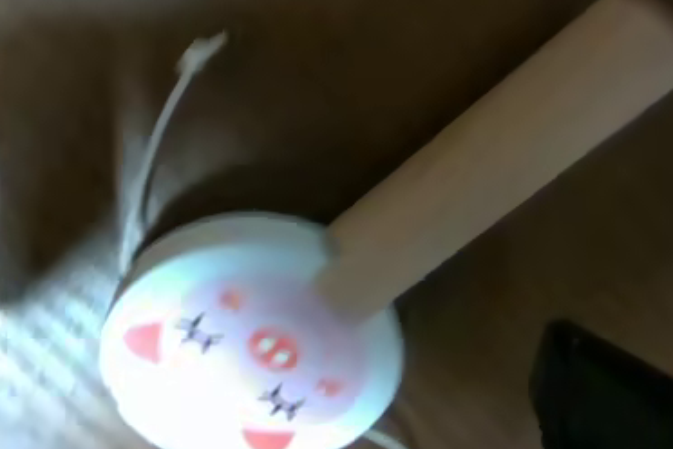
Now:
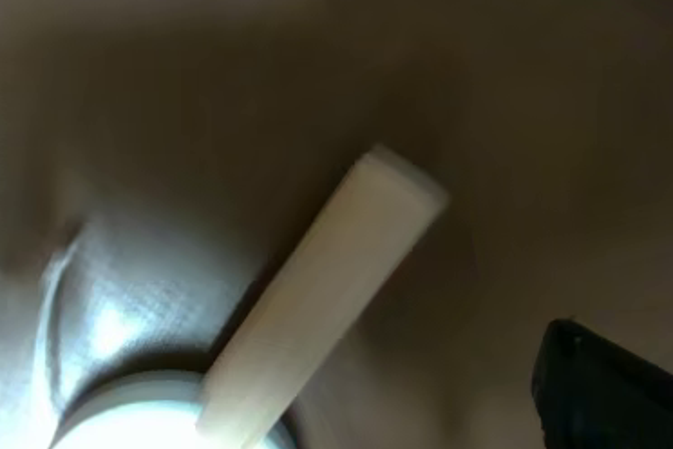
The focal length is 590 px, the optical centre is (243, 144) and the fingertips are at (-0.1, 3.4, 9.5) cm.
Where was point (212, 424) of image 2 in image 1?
[336, 279]
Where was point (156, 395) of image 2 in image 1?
[264, 238]
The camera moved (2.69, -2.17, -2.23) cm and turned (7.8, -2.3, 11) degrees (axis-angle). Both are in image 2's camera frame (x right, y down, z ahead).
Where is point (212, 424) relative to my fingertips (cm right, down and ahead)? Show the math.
In image 1: (336, 279)
Lens distortion: small
Corrected for the turn = (336, 279) rotated by (-7.8, 2.3, -11) degrees = (398, 344)
Disparity in x = 398 - 212 = 186 px
Pixels from centre = 398 - 243 = 155 px
Depth = (focal length * move right - pixels from centre * move ahead) / disparity = (590 * 2.69 - 155 * (-2.23)) / 186 = (1587.1 - (-345.65)) / 186 = 1932.75 / 186 = 10.4 cm
Right of the camera = (x - centre x) * depth / focal length = (212 - 243) * 10.4 / 590 = -0.5 cm
Down from the camera = (y - centre y) * depth / focal length = (424 - 144) * 10.4 / 590 = 4.9 cm
Offset = (right, down, depth) - fingertips = (-0.5, 4.9, 10.4) - (-0.1, 3.4, 9.5) = (-0.4, 1.5, 0.9) cm
Would closing now pinch that exact spot? no
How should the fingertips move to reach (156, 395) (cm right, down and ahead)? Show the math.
In image 1: (264, 238)
Lens distortion: small
Corrected for the turn = (264, 238) rotated by (-7.8, 2.3, -11) degrees = (315, 314)
Disparity in x = 315 - 156 = 159 px
Pixels from centre = 315 - 243 = 72 px
Depth = (focal length * move right - pixels from centre * move ahead) / disparity = (590 * 2.69 - 72 * (-2.23)) / 159 = (1587.1 - (-160.56)) / 159 = 1747.66 / 159 = 11.0 cm
Right of the camera = (x - centre x) * depth / focal length = (156 - 243) * 11.0 / 590 = -1.6 cm
Down from the camera = (y - centre y) * depth / focal length = (395 - 144) * 11.0 / 590 = 4.7 cm
Offset = (right, down, depth) - fingertips = (-1.6, 4.7, 11.0) - (-0.1, 3.4, 9.5) = (-1.5, 1.3, 1.5) cm
Would closing now pinch that exact spot? no
